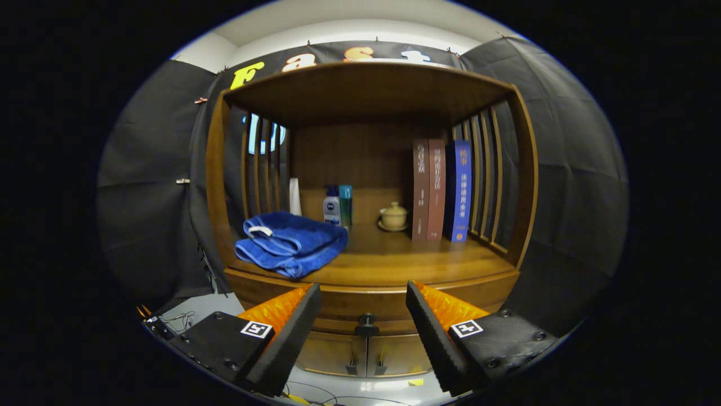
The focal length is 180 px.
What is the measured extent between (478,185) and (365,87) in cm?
35.8

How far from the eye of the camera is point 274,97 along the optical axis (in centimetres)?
26.7

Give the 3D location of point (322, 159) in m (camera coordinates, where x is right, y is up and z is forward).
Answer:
(-0.134, 0.183, 0.551)

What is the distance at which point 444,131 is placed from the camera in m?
0.503

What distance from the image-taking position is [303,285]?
24.0 cm

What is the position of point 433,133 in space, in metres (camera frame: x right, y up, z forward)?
(0.216, 0.277, 0.508)

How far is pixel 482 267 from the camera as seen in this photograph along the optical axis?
0.843ft

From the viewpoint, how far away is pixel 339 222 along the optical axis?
1.735 feet

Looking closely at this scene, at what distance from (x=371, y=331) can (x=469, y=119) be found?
56.7 cm

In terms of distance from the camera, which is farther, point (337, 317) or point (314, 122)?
point (314, 122)

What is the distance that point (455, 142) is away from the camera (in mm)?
347

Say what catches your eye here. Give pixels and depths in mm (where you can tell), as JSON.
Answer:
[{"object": "countertop", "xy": [405, 256], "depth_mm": 333}, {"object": "white tube", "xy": [296, 196], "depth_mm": 491}, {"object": "folded blue towel", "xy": [290, 242], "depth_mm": 286}, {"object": "lidded ceramic cup", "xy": [394, 216], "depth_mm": 477}, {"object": "dark round knob", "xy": [366, 324]}]

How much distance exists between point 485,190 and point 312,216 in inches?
20.01

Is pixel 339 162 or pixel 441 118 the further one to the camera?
pixel 339 162

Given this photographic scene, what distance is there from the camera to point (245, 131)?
29.9 cm

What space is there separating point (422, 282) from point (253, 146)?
452 mm

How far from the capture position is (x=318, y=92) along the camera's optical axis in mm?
277

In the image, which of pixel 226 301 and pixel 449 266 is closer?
pixel 449 266
